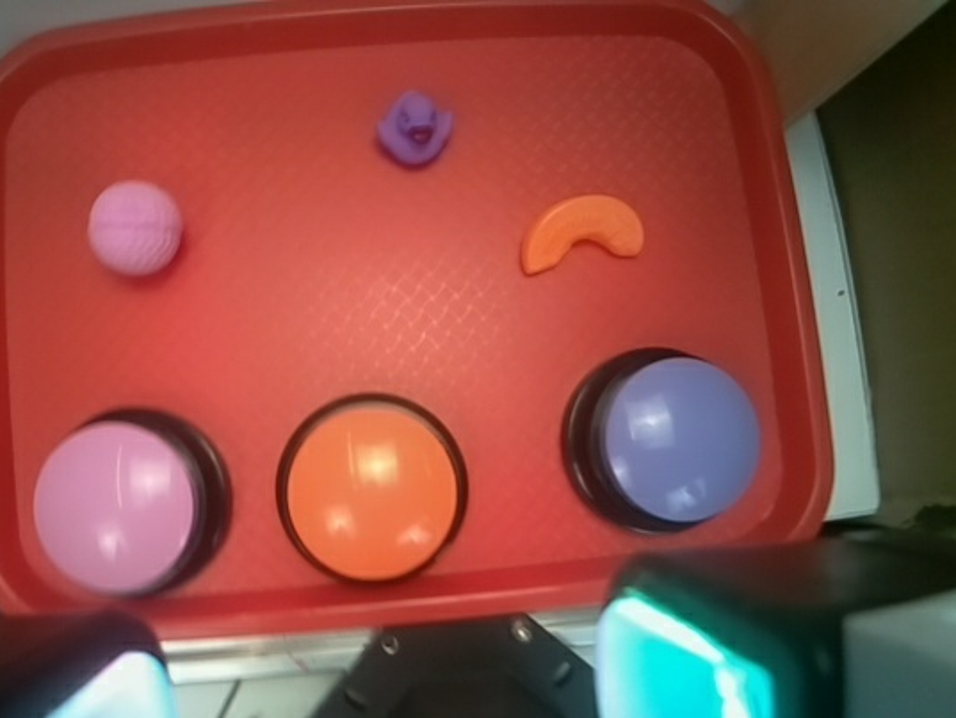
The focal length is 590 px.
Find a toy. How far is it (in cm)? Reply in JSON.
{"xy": [412, 132], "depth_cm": 27.7}
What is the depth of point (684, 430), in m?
0.253
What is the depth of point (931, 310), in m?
0.261
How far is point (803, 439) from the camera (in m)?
0.286
